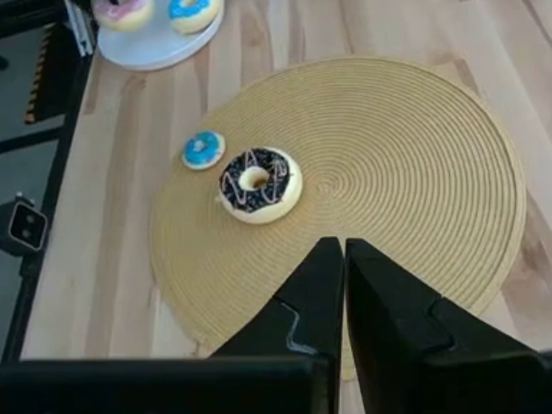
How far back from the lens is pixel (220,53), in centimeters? 62.1 centimeters
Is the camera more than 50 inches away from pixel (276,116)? No
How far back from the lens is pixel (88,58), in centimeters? 69.9 centimeters
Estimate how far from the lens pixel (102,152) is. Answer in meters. 0.586 meters
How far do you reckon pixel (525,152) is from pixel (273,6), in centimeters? 39.8 centimeters
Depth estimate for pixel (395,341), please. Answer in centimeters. 7.2 centimeters
